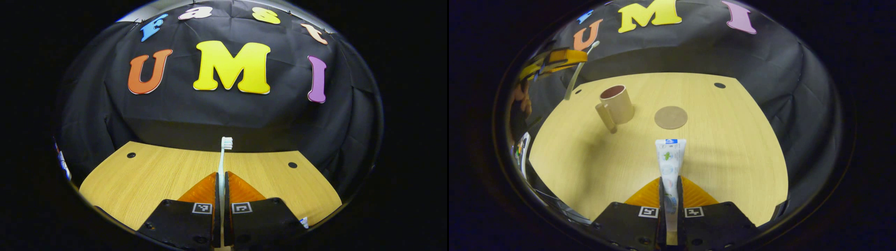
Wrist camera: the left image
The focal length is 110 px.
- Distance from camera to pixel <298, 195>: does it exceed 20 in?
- no
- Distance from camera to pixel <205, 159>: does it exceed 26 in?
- no
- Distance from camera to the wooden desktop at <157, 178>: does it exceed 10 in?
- yes
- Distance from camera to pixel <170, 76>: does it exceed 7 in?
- yes
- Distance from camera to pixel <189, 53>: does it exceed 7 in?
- yes
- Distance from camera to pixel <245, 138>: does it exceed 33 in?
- no
